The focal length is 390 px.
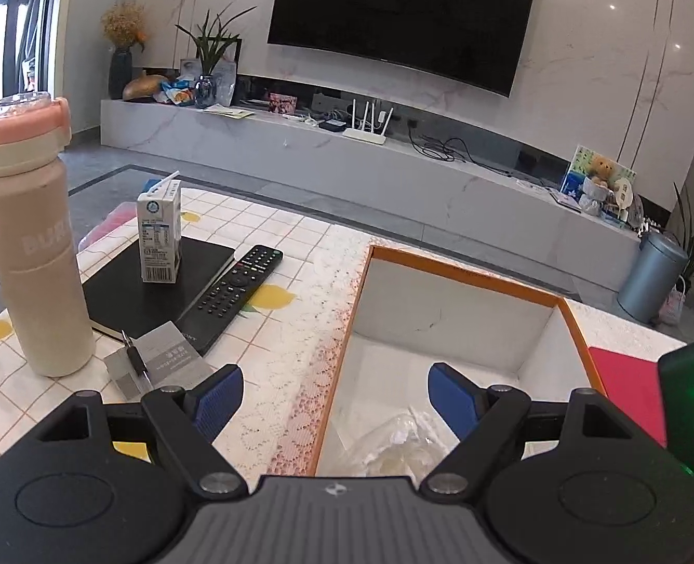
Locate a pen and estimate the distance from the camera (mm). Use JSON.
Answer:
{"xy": [136, 359], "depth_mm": 305}

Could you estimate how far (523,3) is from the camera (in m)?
1.245

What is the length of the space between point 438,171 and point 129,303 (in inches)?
58.78

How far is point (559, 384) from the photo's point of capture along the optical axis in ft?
1.062

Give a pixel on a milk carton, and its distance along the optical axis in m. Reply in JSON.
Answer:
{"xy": [159, 237], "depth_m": 0.381}

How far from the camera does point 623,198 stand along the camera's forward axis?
5.129 ft

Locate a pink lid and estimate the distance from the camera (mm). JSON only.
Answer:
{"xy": [24, 123], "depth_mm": 171}

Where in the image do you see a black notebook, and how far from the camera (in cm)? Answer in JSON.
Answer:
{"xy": [146, 290], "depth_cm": 41.0}

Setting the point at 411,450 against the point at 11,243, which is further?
the point at 411,450

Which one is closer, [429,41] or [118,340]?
[118,340]

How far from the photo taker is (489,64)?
144.7 cm

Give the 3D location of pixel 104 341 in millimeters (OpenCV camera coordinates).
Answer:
(-252, 63, 343)

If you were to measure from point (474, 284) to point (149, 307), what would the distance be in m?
0.344

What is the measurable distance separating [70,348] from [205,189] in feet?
4.995

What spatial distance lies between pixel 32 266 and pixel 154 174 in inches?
69.30

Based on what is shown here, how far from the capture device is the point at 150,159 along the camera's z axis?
6.168 feet

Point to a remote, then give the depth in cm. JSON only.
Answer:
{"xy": [234, 294], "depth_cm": 43.9}

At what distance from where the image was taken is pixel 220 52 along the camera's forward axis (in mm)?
1675

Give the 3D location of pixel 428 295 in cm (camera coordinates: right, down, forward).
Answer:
(8.1, 1.4, 38.2)

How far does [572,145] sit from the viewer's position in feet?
5.285

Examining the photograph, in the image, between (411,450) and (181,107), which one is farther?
(181,107)

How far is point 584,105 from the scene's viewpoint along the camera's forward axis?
1.490m
